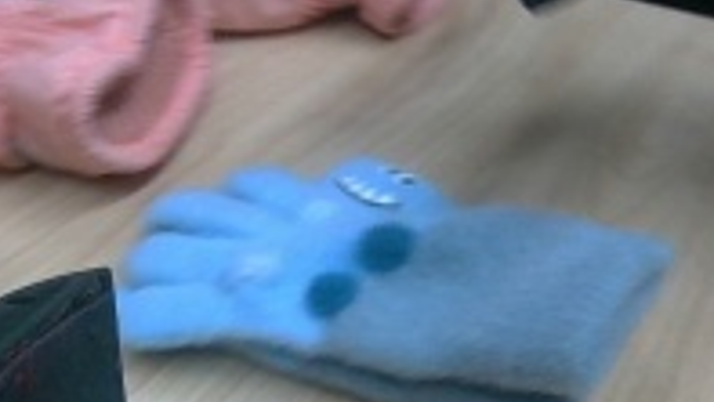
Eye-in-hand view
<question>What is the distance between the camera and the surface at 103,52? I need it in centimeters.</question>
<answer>24.8 centimeters.</answer>
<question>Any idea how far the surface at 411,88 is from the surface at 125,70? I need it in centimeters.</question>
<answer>11.7 centimeters.</answer>
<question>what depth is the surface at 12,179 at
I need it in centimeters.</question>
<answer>26.2 centimeters.</answer>
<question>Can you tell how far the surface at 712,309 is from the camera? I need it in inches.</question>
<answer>8.5 inches.</answer>
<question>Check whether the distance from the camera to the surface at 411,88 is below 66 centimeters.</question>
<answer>Yes.</answer>
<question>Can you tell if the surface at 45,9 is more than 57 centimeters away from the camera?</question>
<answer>No.</answer>
